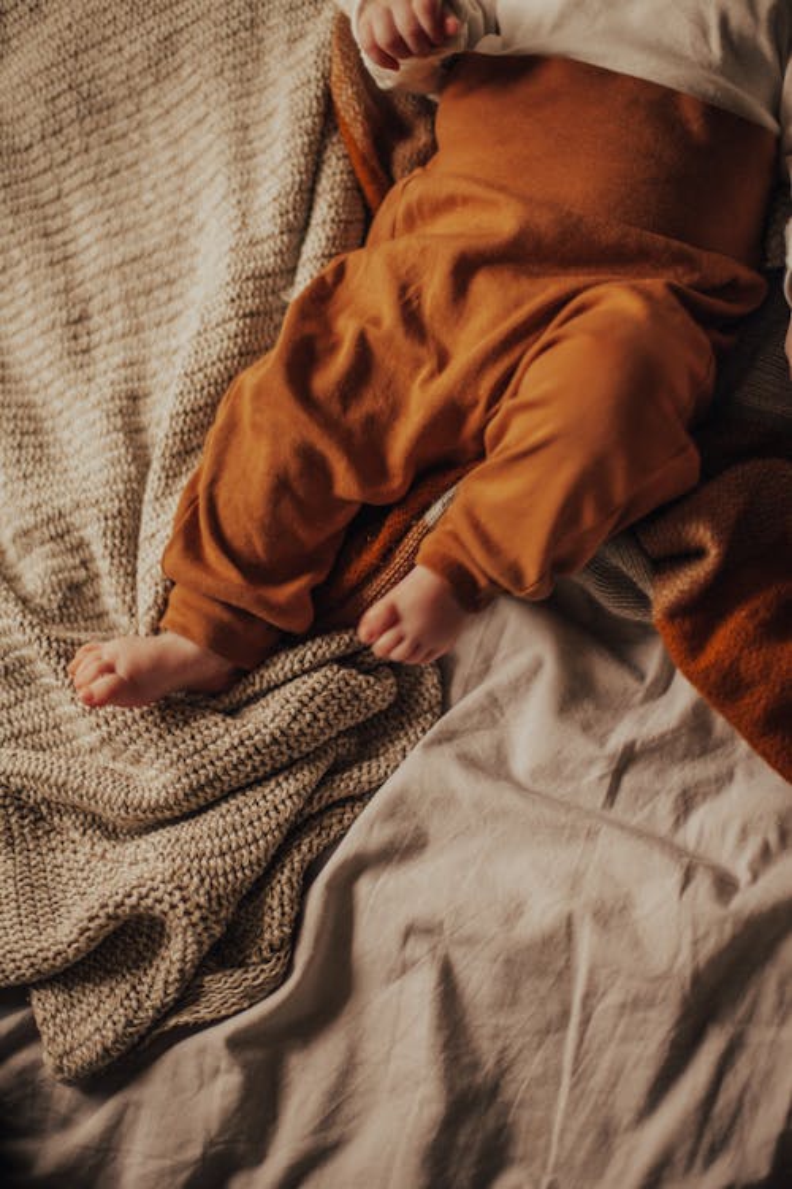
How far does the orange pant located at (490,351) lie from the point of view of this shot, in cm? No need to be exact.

Approx. 76 centimeters

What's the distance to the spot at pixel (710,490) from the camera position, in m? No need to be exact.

Approx. 0.76 meters

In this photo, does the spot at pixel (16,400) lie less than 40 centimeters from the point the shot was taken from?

No

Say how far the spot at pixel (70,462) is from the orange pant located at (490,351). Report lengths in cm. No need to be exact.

Approx. 24 centimeters

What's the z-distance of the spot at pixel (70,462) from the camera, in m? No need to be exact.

Approx. 0.84 meters

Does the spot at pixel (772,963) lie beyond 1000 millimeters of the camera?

No

